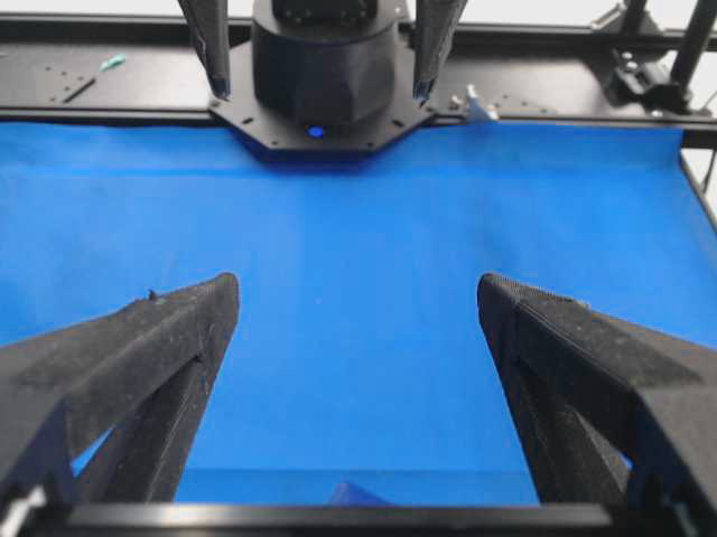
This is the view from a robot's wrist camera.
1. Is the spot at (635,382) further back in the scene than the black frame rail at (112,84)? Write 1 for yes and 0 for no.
0
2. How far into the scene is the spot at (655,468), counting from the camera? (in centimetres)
Estimated at 8.7 centimetres.
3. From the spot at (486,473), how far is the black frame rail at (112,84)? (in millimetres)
Around 500 millimetres.
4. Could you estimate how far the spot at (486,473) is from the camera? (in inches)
16.0 inches from the camera.
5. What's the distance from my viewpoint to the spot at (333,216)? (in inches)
Close to 21.8 inches.
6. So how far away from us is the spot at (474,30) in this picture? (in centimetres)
Its depth is about 74.0 centimetres.
